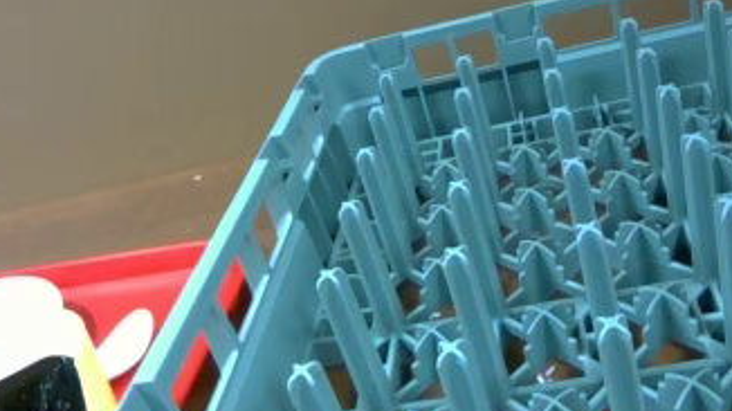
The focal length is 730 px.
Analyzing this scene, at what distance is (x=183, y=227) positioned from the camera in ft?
1.929

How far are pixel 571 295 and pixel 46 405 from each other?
1.027 feet

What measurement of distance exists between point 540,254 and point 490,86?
0.188 meters

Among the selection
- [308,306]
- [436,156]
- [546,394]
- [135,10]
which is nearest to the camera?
[546,394]

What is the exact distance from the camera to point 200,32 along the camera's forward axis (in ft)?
2.032

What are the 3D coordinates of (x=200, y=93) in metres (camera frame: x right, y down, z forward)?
(-0.143, -0.100, 0.649)

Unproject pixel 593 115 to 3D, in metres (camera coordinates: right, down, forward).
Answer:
(0.164, -0.064, 0.508)

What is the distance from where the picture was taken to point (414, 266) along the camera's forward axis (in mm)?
427

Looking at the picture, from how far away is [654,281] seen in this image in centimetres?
36.0

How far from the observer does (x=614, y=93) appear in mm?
507

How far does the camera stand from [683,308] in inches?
12.32

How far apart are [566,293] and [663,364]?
7.2cm

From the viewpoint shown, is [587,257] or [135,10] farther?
[135,10]

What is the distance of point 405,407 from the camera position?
336mm

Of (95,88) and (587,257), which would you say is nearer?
(587,257)

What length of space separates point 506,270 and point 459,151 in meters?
0.073

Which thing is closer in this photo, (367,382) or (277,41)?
(367,382)

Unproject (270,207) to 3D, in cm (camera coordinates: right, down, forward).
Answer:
(-4.9, 0.0, 39.4)

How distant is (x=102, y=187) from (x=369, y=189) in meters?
0.397

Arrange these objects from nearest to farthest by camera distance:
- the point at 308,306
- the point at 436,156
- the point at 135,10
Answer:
the point at 308,306 < the point at 436,156 < the point at 135,10

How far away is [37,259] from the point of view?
24.46 inches

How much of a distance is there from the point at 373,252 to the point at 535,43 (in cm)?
22.9

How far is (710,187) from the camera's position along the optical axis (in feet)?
1.057
